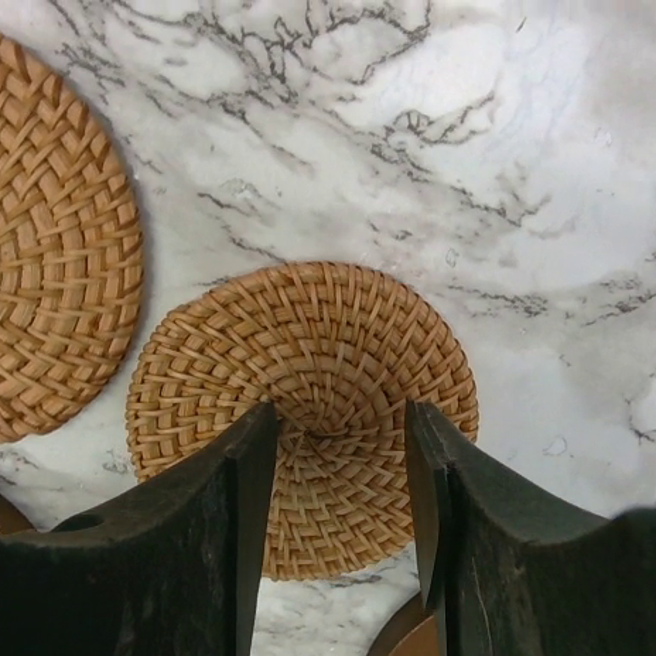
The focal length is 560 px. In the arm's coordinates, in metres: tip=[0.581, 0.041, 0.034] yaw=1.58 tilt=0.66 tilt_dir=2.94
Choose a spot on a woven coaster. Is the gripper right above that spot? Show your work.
Woven coaster: pixel (300, 368)
Going straight down, the gripper lands at: (338, 406)
Error right in the image ≈ -0.011 m
Error up in the image ≈ 0.011 m
Image right, in the arm's axes = (cos(yaw), sin(yaw)) = (cos(1.58), sin(1.58)) = (-0.009, 1.000)
Image up, in the arm's axes = (-sin(yaw), cos(yaw)) = (-1.000, -0.009)
Move = error right * image right + error up * image up = -0.011 * (-0.009, 1.000) + 0.011 * (-1.000, -0.009) = (-0.011, -0.011) m
Goal = tip + move = (0.581, 0.041) + (-0.011, -0.011) = (0.570, 0.030) m
Distance to move = sqrt((-0.011)^2 + (-0.011)^2) = 0.016 m
Lined up (within 0.02 m)? 0.016 < 0.02, so yes
